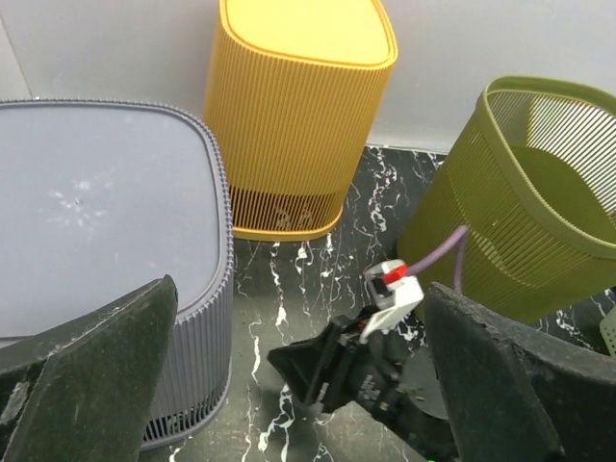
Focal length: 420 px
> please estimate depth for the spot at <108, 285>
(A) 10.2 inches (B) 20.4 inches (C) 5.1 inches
A
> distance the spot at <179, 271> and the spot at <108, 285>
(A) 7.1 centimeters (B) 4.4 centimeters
B
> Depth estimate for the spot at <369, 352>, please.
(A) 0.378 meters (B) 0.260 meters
A
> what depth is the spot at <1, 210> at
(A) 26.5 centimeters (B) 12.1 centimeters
A
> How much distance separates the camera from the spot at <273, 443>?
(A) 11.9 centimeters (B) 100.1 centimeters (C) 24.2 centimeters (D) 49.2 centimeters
D
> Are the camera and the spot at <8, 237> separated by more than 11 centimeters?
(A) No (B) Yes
B
